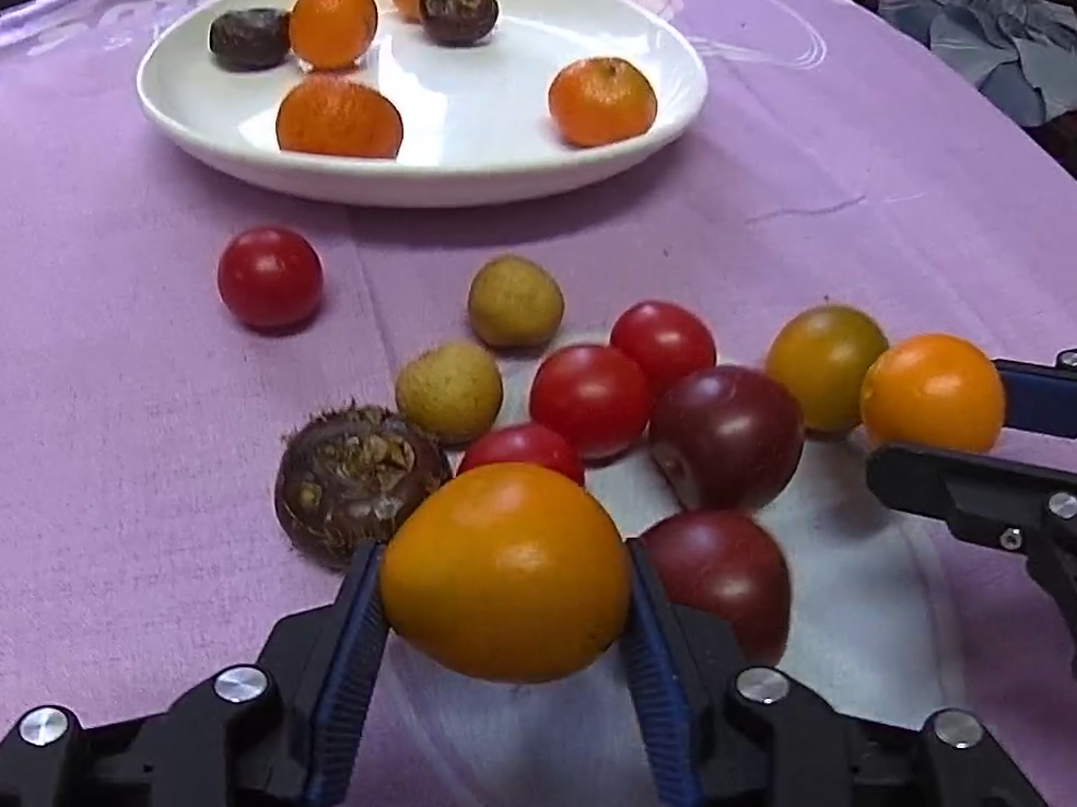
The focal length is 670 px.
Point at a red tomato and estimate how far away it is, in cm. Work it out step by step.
Pixel: (590, 390)
Opposite edges: (546, 359), (641, 435)
Span in the image = √((641 − 546)² + (435 − 359)²) = 122 px
Physical span ≈ 3.1 cm
Distance = focal length × physical span / span in the image = 670 × 3.1 / 122 = 17.0 cm
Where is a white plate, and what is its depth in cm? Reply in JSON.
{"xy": [481, 144], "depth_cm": 25.7}
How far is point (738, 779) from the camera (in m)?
0.064
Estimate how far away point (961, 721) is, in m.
0.061
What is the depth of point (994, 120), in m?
0.380
